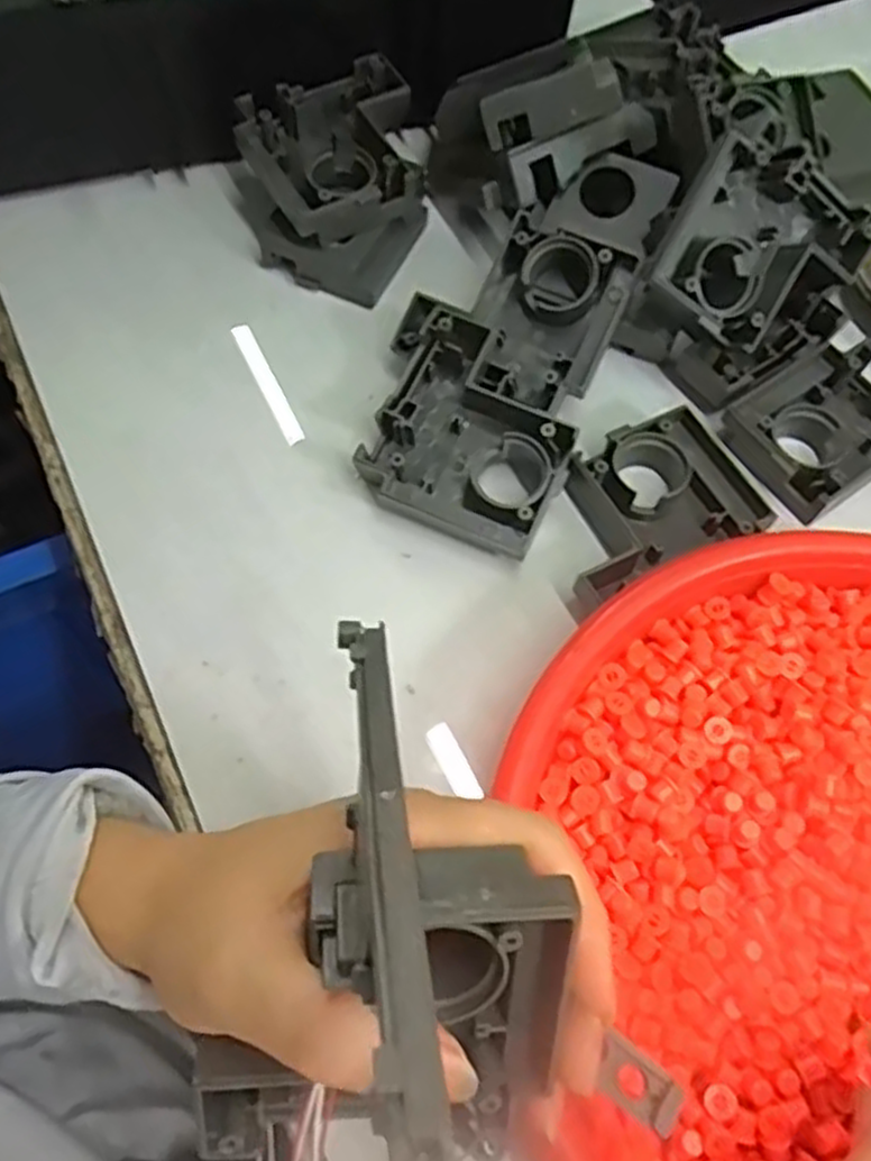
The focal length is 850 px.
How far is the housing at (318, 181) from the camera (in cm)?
38.6
